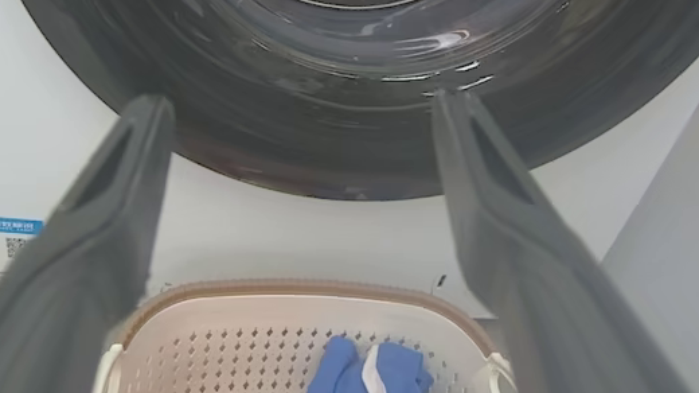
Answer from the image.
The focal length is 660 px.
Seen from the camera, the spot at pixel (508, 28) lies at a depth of 48 cm.
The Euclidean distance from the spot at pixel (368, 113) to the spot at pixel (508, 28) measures 12 cm.
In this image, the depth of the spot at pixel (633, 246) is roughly 91 cm.
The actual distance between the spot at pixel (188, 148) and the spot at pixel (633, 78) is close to 32 cm.
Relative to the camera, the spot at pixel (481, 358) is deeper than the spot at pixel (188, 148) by 8 cm.
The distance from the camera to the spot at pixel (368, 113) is 49 cm.
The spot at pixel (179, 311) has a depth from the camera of 54 cm.
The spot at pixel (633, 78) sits 47 cm from the camera.
